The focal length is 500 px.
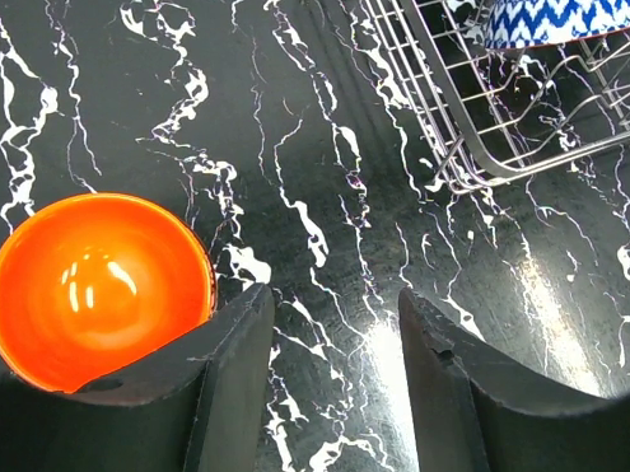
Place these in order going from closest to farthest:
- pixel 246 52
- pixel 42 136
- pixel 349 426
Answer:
1. pixel 349 426
2. pixel 42 136
3. pixel 246 52

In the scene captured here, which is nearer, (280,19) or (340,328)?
(340,328)

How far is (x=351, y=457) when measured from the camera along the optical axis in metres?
0.338

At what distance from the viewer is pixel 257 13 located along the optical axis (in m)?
0.412

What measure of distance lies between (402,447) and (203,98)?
297mm

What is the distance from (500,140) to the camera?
1.350 feet

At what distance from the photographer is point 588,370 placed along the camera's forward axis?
37.2 cm

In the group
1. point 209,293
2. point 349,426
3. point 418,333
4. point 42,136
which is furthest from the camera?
point 42,136

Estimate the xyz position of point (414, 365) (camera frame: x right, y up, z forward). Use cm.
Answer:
(2.5, -3.2, 12.1)

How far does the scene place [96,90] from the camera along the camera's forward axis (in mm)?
379

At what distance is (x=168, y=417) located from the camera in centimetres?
6.6

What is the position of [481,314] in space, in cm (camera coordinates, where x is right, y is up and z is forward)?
(12.8, -6.0, 37.3)

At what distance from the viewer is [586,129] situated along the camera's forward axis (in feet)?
1.393

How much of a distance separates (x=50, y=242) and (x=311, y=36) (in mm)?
258

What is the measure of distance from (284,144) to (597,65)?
30.1cm

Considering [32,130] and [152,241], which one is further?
[32,130]

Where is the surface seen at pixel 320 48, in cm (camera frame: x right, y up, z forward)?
(0.5, 15.5, 41.1)

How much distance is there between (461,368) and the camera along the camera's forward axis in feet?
0.278

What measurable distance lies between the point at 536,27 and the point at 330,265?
0.715 ft

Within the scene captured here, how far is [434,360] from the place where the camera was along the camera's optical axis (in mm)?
93

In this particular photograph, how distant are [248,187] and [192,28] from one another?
5.55 inches

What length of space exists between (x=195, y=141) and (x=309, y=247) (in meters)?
0.118
